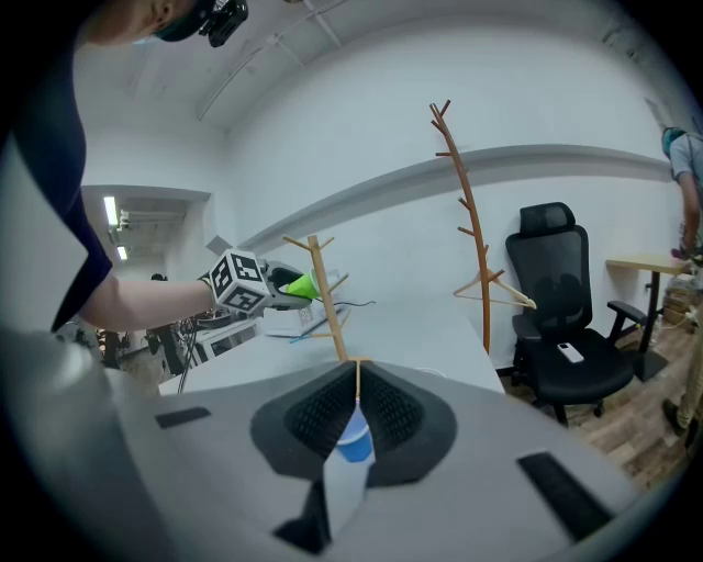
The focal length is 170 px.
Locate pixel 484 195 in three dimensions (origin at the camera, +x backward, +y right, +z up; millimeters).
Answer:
(-780, 764, 495)

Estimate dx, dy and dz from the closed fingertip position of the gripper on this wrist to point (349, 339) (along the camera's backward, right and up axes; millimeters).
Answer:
(-479, -20, -173)

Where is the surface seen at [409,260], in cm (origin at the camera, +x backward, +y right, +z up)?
(-102.9, 33.4, 11.5)

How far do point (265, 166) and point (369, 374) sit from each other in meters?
1.778

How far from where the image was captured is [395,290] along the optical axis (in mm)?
1087

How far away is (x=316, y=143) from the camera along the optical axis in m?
0.995

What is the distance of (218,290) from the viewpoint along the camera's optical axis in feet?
0.711

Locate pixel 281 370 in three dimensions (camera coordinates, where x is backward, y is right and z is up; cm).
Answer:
(-44.6, -23.3, -28.5)

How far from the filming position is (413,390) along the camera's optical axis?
0.068 meters

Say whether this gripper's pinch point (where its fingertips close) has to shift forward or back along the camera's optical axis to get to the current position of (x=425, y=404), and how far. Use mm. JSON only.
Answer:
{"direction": "back", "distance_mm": 50}

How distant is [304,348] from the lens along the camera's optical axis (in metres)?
0.580

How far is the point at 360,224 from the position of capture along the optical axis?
3.666 feet

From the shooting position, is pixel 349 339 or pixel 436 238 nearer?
pixel 349 339

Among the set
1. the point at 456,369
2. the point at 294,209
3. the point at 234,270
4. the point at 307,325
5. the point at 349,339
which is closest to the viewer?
the point at 234,270

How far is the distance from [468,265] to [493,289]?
0.217 m

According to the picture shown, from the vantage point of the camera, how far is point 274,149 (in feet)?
3.794

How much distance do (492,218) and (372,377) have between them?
1135mm

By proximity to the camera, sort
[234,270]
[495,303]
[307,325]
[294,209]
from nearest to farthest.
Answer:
[234,270] → [307,325] → [495,303] → [294,209]

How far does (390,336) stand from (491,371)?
327 mm

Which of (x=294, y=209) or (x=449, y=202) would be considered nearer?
(x=449, y=202)

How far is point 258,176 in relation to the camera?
1266mm

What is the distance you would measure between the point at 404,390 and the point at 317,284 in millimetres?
304

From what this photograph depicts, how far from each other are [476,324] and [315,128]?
5.871ft

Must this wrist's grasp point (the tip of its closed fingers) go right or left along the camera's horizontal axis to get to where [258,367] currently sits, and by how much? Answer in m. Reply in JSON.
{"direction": "left", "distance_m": 0.334}

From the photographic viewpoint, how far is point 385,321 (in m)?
0.689

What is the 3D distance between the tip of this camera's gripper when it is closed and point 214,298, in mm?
276

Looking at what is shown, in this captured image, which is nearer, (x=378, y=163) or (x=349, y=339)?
(x=349, y=339)
